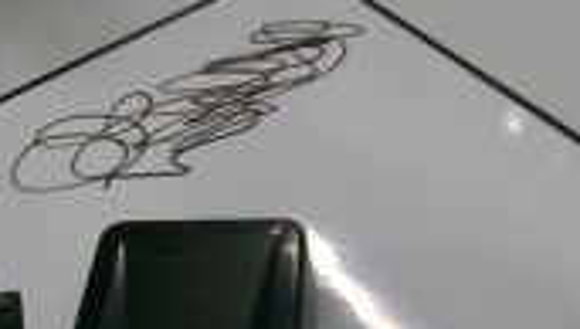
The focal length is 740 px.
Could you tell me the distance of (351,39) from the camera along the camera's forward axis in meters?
0.265

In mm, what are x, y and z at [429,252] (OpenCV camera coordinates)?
(37, 24, 195)

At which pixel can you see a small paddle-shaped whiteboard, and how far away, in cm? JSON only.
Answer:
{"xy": [486, 195], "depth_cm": 20.8}

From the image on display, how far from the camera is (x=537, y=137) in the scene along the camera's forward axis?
0.221 metres

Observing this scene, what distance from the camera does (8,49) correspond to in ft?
0.957

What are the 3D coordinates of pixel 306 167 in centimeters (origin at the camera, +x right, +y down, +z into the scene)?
(0.5, 0.1, 22.2)

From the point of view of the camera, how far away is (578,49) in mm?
253

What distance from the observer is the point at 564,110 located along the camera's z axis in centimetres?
23.2

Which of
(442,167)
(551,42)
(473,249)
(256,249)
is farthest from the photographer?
(551,42)

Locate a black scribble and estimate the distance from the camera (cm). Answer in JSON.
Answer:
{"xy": [171, 110], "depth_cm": 24.9}

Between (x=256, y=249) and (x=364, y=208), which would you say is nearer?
(x=256, y=249)

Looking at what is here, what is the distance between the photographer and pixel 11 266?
0.208 metres

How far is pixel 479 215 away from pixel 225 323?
85 millimetres

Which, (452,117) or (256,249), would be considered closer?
(256,249)

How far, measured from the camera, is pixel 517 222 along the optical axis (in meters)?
0.199

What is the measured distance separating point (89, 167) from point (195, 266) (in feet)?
0.275

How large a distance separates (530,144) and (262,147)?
3.17 inches

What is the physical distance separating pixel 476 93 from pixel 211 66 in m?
0.091

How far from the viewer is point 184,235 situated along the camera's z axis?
0.170 m
